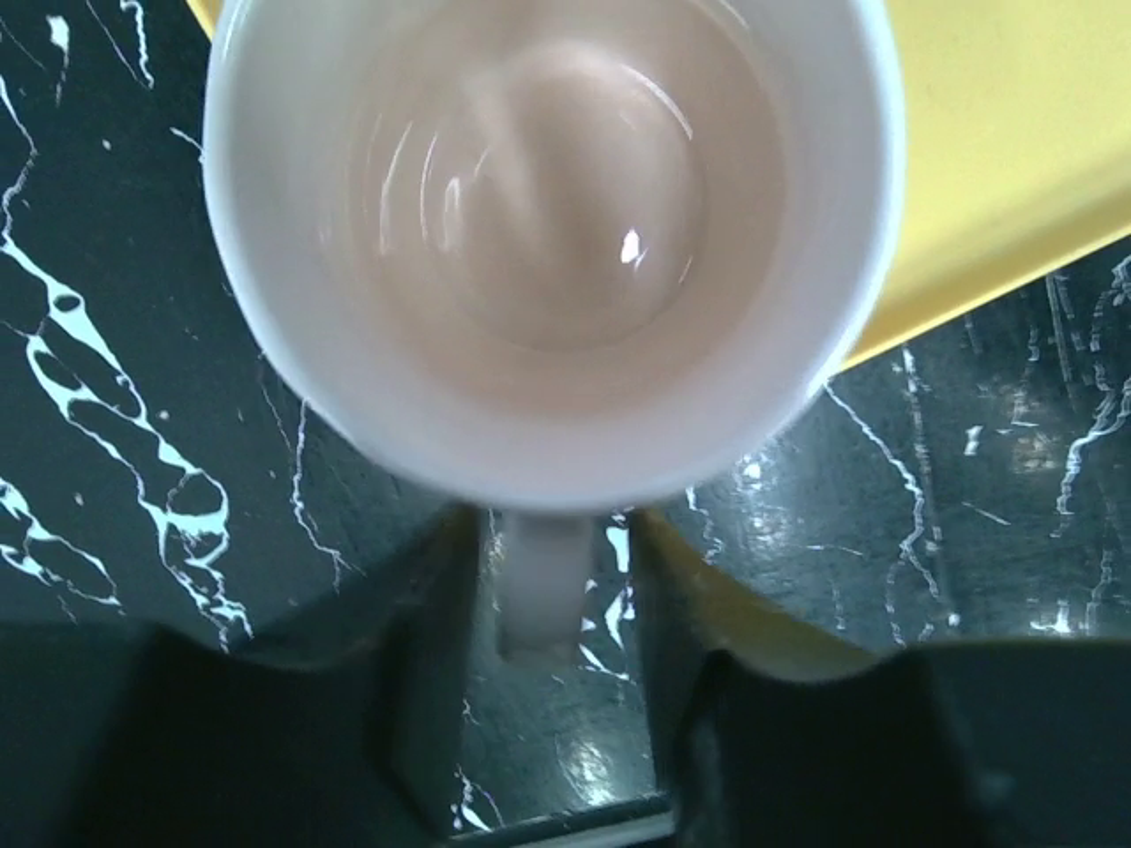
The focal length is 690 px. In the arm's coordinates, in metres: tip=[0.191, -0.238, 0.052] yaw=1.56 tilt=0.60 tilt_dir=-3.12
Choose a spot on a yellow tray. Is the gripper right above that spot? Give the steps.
Yellow tray: pixel (1018, 83)
Where the gripper would land: (564, 460)
Error right in the picture ≈ 0.104 m
Error up in the picture ≈ 0.095 m
Picture right, in the arm's axes = (cos(yaw), sin(yaw)) = (cos(1.56), sin(1.56)) = (0.011, 1.000)
Picture up, in the arm's axes = (-sin(yaw), cos(yaw)) = (-1.000, 0.011)
Move = error right · picture right + error up · picture up = 0.104 · (0.011, 1.000) + 0.095 · (-1.000, 0.011) = (-0.094, 0.105) m
New position = tip + move = (0.191, -0.238) + (-0.094, 0.105) = (0.097, -0.133) m
Length of the move = √((-0.094)² + 0.105²) = 0.141 m
Lined up (within 0.02 m)? 0.141 ≥ 0.02, so no
